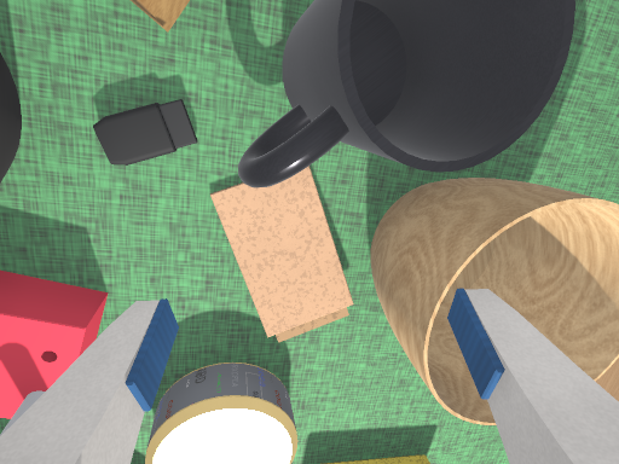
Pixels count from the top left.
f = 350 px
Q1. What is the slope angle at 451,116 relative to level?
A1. 90°

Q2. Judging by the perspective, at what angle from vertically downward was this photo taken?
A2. 24°

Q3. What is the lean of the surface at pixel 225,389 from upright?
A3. 0°

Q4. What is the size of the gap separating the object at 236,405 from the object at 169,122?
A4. 12.3 cm

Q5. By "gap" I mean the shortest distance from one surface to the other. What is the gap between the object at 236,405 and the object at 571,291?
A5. 7.9 cm

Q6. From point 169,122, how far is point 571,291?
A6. 21.7 cm

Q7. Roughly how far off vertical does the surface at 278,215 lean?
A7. 81°

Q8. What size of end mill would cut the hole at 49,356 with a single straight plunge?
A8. 0.6 cm

